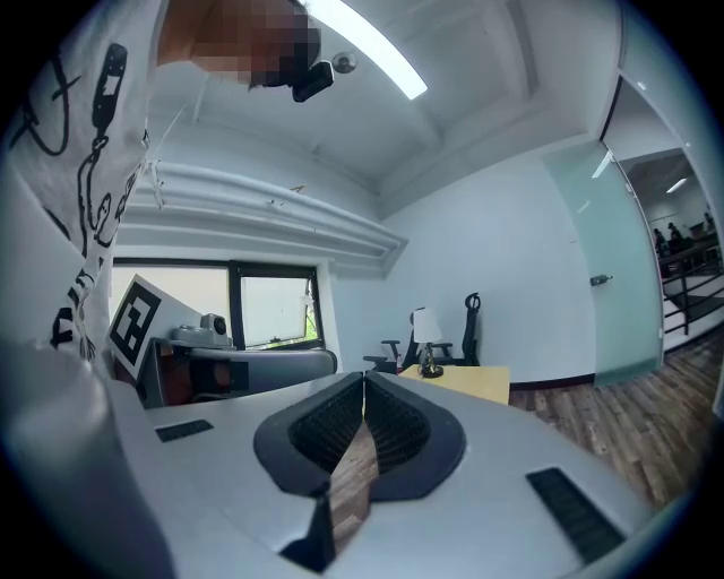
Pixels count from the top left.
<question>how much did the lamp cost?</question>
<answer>Can't tell the lamp's price from a photo.</answer>
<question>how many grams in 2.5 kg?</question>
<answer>2.5 kg is 2500 grams.</answer>
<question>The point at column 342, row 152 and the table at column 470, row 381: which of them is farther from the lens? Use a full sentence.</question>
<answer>Between the point at column 342, row 152 and the table at column 470, row 381, the more distant from the lens is the point at column 342, row 152.</answer>
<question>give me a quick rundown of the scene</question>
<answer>It's a fisheye view of a white-walled room with a wood-look floor, with dark gripper jaws in the foreground. A lamp with a white shade is on a yellowish table, with black office chairs behind it, windows to the left and a glass door to the right. Someone in a white top with black graphics is close to the camera on the left, face blurred out.</answer>
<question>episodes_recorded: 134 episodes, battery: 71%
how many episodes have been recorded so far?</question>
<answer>134 episodes have been recorded so far.</answer>
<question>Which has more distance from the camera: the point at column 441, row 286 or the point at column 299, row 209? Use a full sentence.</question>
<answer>Between the point at column 299, row 209 and the point at column 441, row 286, the greater distance from the camera belongs to the point at column 441, row 286.</answer>
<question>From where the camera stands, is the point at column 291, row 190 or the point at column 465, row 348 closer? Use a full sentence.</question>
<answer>Checking the point at column 291, row 190 against the point at column 465, row 348, the one with less depth is the point at column 291, row 190.</answer>
